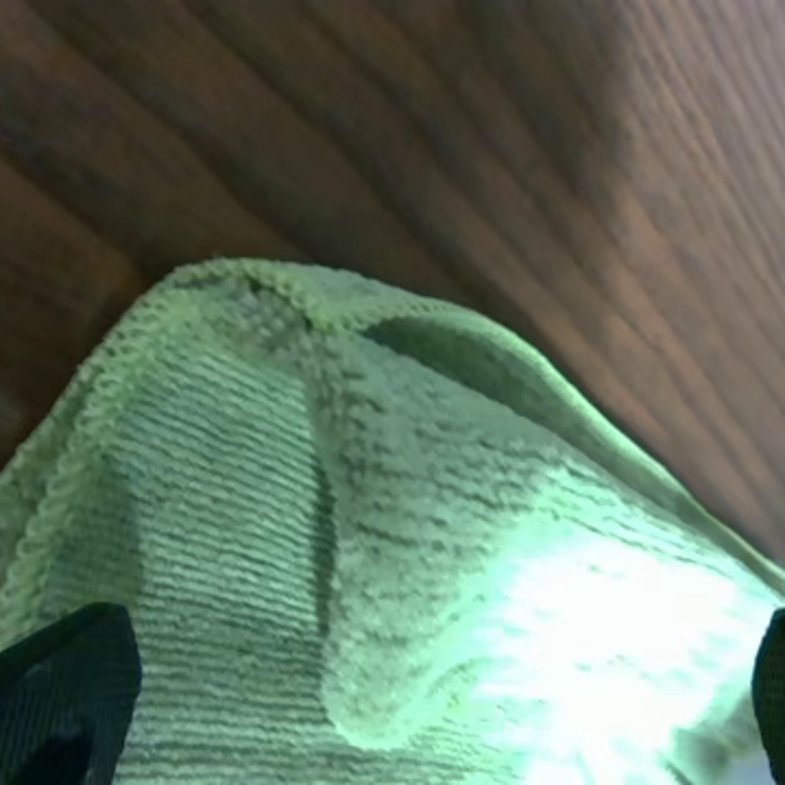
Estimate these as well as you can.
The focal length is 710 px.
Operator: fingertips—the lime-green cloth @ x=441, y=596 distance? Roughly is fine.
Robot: 17 mm.
